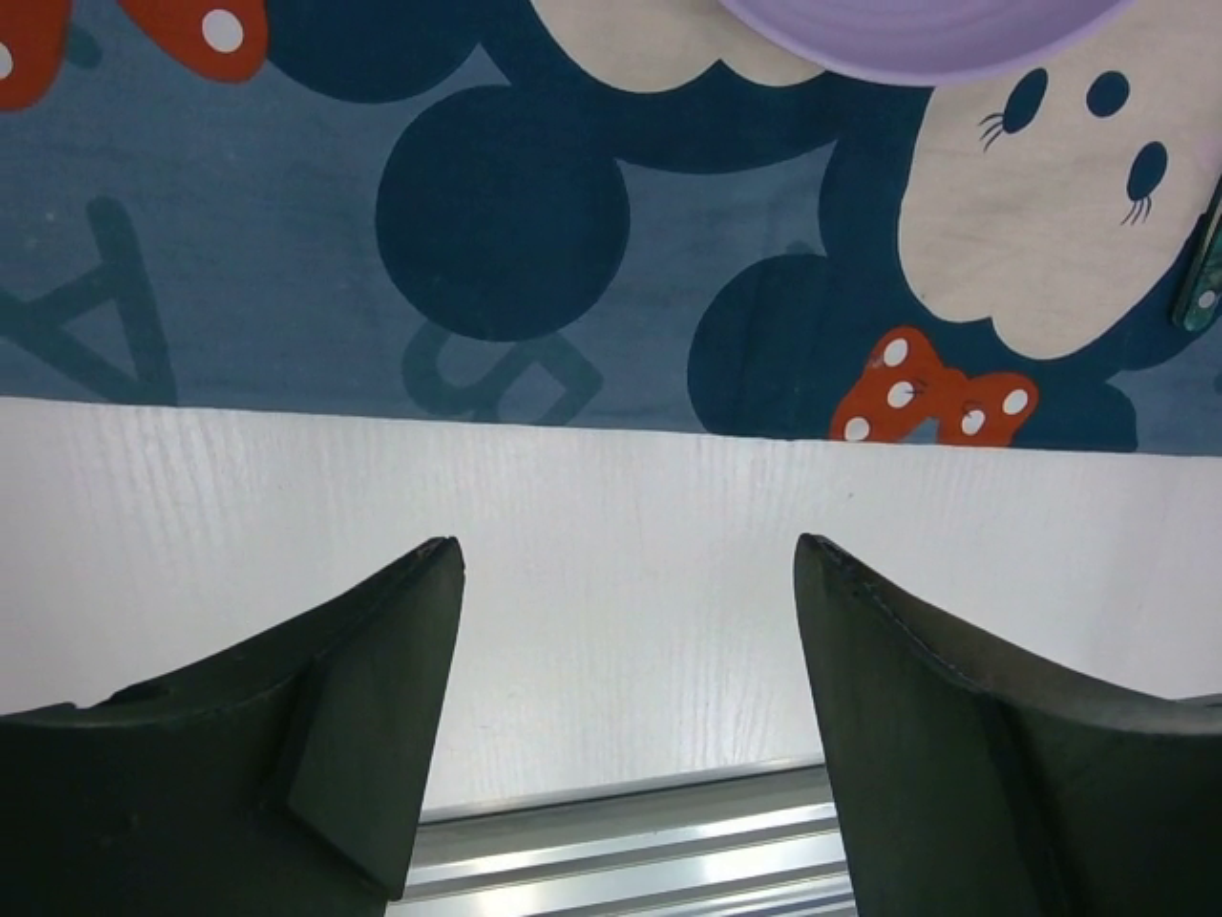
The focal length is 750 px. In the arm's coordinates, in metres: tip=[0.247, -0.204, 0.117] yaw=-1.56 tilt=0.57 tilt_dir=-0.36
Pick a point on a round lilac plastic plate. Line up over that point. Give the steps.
Round lilac plastic plate: pixel (905, 42)
Where the gripper would land: (558, 414)
Error right in the image ≈ 0.099 m
Error up in the image ≈ 0.108 m
Image right, in the arm's axes = (cos(yaw), sin(yaw)) = (cos(-1.56), sin(-1.56)) = (0.011, -1.000)
Image up, in the arm's axes = (-sin(yaw), cos(yaw)) = (1.000, 0.011)
Move = error right * image right + error up * image up = 0.099 * (0.011, -1.000) + 0.108 * (1.000, 0.011) = (0.109, -0.098) m
Goal = tip + move = (0.247, -0.204) + (0.109, -0.098) = (0.356, -0.302) m
Length of the move = sqrt(0.109^2 + (-0.098)^2) = 0.147 m
Already lined up (within 0.02 m)? 0.147 >= 0.02, so no
